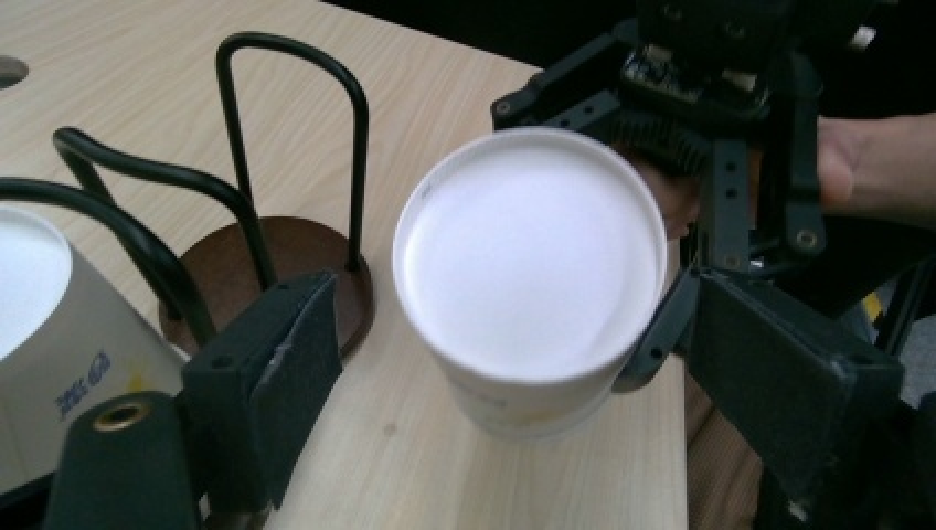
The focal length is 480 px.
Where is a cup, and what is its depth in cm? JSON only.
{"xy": [530, 237], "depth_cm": 9.6}
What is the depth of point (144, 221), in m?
0.283
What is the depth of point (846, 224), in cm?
37.2
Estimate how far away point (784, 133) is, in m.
0.154
